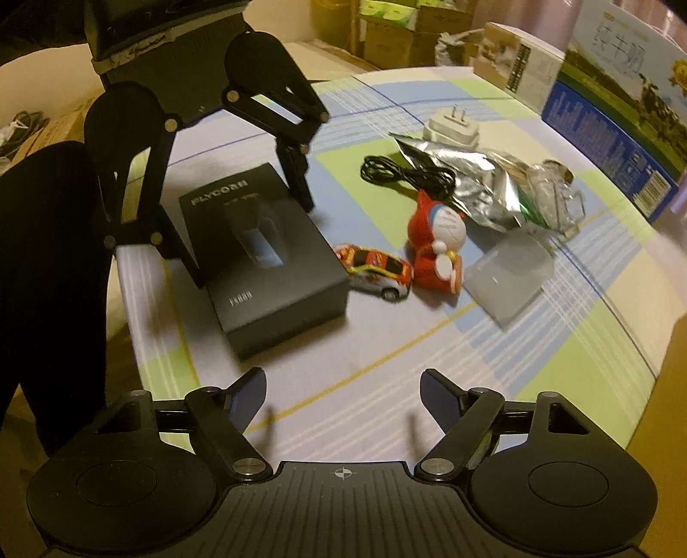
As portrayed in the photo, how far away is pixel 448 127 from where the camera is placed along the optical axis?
12.89 inches

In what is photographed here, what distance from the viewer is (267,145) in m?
0.32

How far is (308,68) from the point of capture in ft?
3.57

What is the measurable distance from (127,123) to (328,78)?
1177 mm

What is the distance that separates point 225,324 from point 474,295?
18.2cm

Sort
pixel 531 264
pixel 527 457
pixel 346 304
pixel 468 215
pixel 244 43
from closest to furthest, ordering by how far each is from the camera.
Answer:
pixel 527 457 → pixel 244 43 → pixel 346 304 → pixel 531 264 → pixel 468 215

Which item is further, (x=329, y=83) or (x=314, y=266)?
(x=329, y=83)

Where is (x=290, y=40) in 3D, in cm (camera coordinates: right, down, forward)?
(-28.0, -138.3, 130.8)

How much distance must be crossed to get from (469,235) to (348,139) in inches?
7.04

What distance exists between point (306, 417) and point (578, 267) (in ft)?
0.97

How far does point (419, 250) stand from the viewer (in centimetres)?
22.5

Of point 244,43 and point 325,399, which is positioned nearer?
point 244,43

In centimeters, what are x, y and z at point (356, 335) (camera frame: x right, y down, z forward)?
(1.0, 2.5, 21.4)

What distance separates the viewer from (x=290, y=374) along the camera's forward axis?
0.20 m

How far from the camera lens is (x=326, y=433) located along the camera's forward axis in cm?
17.8

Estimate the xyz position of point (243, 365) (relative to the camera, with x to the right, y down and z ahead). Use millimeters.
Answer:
(-63, 43, 196)

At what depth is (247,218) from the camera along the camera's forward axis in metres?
0.20

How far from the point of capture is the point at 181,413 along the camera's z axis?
81 mm

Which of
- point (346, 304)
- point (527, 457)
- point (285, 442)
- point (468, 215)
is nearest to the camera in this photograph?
point (527, 457)

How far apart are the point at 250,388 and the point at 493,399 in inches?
3.24

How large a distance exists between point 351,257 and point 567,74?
521mm

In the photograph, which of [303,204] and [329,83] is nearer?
[303,204]

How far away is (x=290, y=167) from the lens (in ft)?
0.64
